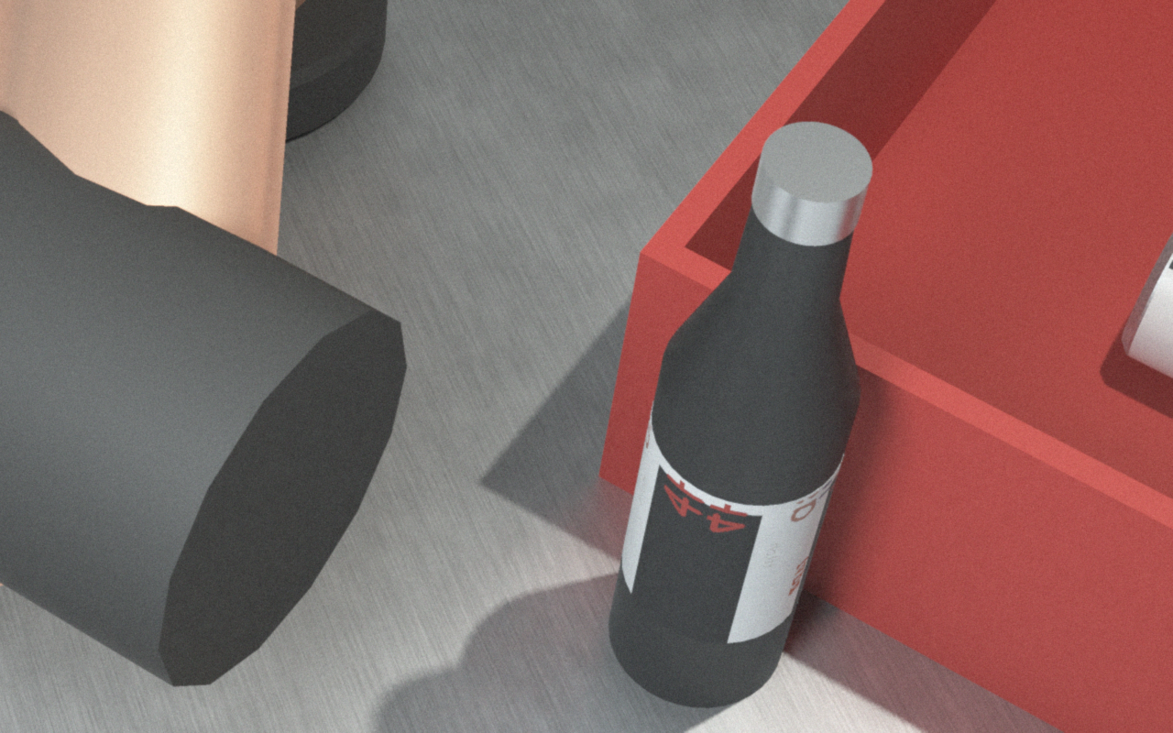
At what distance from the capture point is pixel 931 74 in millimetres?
1004

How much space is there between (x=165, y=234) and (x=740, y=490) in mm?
206

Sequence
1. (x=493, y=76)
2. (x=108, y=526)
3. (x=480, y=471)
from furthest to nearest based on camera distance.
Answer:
(x=493, y=76)
(x=480, y=471)
(x=108, y=526)

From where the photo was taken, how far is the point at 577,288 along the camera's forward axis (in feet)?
3.040

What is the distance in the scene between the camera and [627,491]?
0.868 metres

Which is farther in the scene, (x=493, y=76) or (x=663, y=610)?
(x=493, y=76)

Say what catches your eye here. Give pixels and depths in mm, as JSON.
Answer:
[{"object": "bottle", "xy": [746, 437], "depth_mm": 706}]

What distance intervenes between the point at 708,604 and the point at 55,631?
217 millimetres

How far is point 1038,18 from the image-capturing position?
3.435 ft

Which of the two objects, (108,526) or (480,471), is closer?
(108,526)

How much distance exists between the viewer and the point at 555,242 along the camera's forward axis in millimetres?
940

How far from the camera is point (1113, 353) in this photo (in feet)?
3.053

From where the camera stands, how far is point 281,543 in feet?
2.030

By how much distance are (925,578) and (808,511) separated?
0.286 ft

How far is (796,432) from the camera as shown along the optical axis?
2.315ft

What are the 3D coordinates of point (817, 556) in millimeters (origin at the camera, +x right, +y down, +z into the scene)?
(79, 65, 834)

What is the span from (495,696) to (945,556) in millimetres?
155

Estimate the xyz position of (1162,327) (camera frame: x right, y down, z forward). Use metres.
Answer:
(0.208, -0.014, 0.887)
